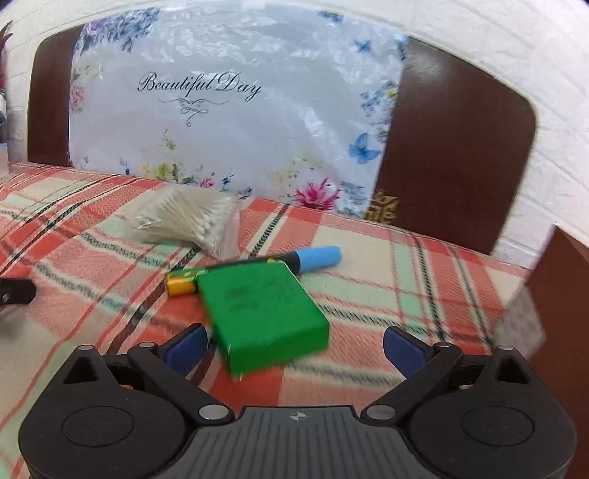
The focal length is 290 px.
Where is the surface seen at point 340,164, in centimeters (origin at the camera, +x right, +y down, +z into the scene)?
(5.0, -8.4, 30.7)

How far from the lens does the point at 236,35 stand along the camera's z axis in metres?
0.253

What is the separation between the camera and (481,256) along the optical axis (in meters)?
0.286

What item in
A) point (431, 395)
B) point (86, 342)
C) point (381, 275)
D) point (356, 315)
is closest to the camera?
point (431, 395)

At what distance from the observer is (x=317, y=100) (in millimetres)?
279

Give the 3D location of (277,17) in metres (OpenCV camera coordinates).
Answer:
(-0.020, -0.243, 0.242)

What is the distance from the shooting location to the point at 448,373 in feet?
0.227

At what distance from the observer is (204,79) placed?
10.91 inches

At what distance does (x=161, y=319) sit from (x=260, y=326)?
0.190 feet

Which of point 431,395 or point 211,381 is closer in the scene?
point 431,395

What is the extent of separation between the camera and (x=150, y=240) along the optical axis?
0.641 feet

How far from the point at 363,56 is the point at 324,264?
0.224 m

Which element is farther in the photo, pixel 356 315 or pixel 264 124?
pixel 264 124

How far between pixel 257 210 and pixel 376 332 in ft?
0.542

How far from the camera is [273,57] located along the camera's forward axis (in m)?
0.262

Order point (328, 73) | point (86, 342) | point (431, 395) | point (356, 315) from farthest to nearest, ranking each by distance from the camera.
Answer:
point (328, 73), point (356, 315), point (86, 342), point (431, 395)

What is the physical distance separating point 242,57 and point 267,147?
11.1 centimetres

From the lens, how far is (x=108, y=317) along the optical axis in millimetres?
130

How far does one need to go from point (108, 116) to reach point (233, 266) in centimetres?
31.6

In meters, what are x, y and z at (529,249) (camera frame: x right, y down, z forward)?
(0.365, 0.008, 0.333)

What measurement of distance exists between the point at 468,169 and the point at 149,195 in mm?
356

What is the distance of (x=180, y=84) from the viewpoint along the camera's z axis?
0.920 ft
